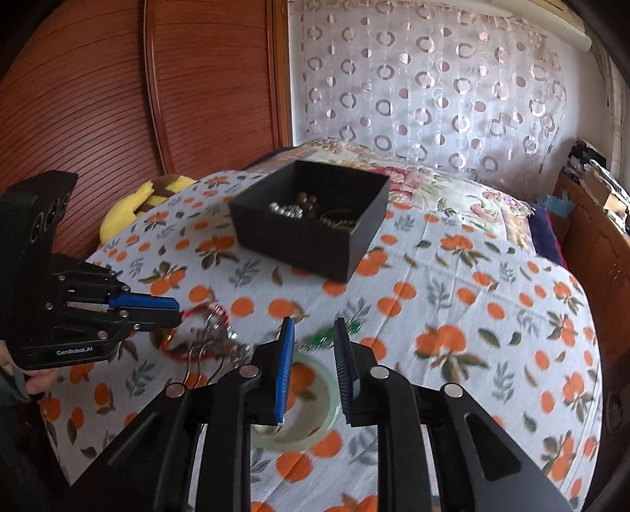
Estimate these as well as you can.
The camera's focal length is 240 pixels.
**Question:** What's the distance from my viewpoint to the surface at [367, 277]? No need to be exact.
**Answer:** 217 mm

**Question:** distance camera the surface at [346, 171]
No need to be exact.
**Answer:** 271 mm

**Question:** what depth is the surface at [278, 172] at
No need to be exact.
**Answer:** 273 mm

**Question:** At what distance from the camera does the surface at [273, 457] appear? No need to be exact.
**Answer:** 110 mm

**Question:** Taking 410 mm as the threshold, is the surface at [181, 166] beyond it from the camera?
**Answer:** Yes

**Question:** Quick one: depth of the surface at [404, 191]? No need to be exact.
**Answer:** 944 mm

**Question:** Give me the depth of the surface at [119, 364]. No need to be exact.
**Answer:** 148 mm

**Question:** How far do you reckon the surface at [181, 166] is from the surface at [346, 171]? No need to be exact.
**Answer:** 839 mm

